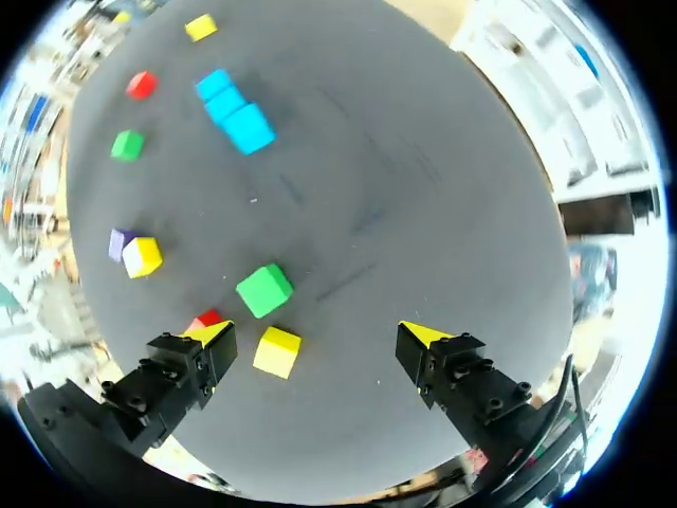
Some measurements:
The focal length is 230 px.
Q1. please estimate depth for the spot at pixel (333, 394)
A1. 7.5 inches.

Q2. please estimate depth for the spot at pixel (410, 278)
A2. 7.3 inches.

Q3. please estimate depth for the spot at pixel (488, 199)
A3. 7.1 inches.

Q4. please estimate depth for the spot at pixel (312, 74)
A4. 7.2 inches.

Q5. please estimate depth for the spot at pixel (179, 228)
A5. 7.5 inches.

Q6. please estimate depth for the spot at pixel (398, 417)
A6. 7.4 inches.

